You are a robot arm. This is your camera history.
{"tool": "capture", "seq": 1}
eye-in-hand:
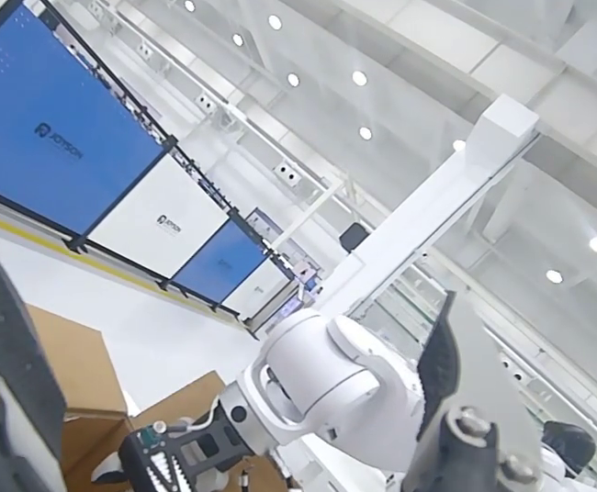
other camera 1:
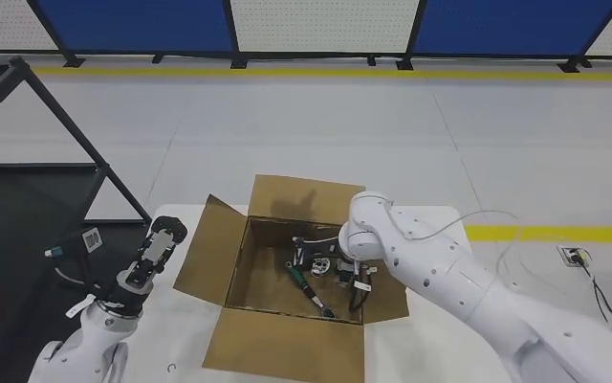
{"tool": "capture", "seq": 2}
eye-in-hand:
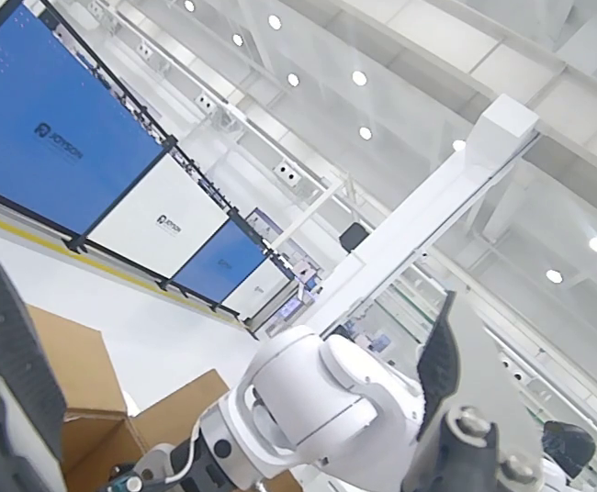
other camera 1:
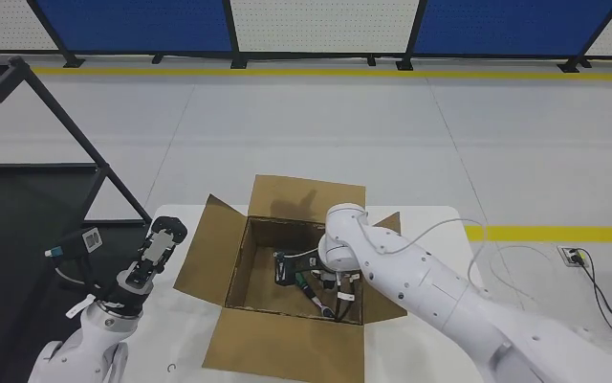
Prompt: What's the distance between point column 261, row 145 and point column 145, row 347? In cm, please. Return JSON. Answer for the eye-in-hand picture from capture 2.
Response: {"estimate_cm": 548}

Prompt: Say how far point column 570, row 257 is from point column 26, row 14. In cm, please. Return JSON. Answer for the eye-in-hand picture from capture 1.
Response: {"estimate_cm": 734}

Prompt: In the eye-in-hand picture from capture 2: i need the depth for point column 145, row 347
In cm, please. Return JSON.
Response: {"estimate_cm": 296}

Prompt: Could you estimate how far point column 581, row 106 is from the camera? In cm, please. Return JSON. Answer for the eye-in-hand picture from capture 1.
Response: {"estimate_cm": 531}

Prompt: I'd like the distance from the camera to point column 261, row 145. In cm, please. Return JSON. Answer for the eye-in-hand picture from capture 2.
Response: {"estimate_cm": 783}

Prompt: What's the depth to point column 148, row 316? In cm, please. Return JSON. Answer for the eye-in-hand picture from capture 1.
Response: {"estimate_cm": 344}

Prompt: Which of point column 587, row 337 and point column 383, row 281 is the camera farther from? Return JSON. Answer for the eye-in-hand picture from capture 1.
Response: {"estimate": "point column 587, row 337"}

